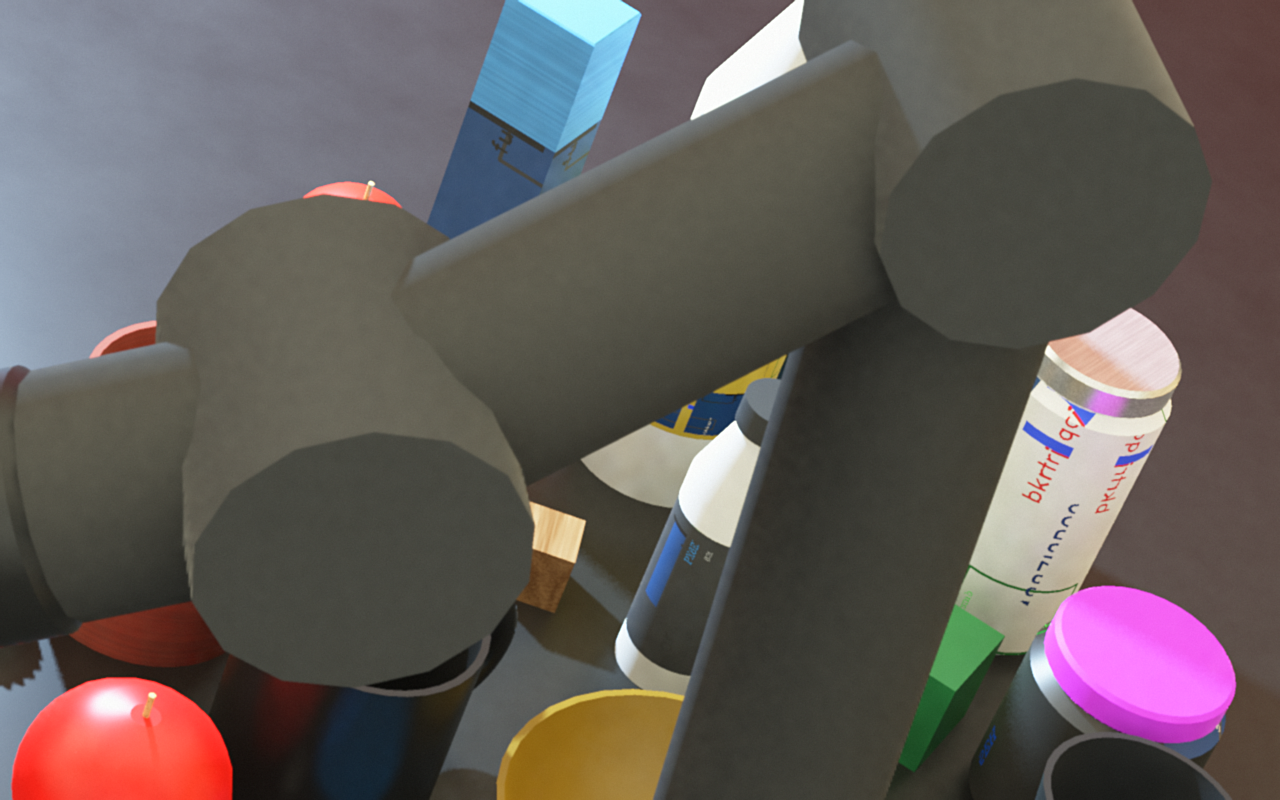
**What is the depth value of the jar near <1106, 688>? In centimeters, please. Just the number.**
151

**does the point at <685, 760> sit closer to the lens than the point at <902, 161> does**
No.

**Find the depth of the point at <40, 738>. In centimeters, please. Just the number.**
136

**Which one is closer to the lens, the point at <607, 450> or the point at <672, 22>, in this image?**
point at <607, 450>

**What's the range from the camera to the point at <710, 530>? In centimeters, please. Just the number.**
152

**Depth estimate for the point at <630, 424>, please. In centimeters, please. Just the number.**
90

